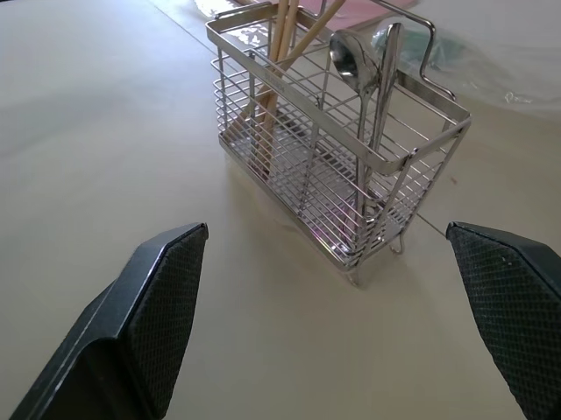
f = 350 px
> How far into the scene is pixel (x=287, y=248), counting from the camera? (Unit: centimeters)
Around 31.5 cm.
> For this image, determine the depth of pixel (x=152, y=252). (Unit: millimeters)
Roughly 75 mm.
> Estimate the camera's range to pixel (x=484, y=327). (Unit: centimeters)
The camera is 8.3 cm from pixel (x=484, y=327).
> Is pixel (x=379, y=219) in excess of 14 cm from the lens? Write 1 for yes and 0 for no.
1
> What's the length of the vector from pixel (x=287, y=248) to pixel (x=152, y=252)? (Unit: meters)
I get 0.244 m.
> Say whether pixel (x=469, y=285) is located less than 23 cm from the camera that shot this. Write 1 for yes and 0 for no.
1
